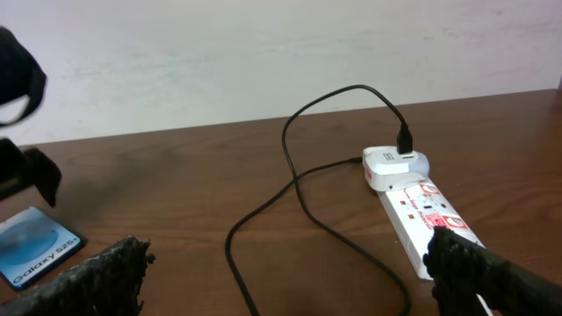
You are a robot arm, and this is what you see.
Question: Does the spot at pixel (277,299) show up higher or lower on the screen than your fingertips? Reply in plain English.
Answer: The spot at pixel (277,299) is lower in the picture.

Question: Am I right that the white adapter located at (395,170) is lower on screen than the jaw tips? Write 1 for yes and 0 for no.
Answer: 0.

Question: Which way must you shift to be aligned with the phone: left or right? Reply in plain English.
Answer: I'm going with left.

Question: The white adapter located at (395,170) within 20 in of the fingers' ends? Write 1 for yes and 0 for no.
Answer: 1

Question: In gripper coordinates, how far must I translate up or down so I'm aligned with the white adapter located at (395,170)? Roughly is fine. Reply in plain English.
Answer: Shift 3 in down.

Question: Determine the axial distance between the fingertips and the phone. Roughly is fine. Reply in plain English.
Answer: Approx. 8 in.

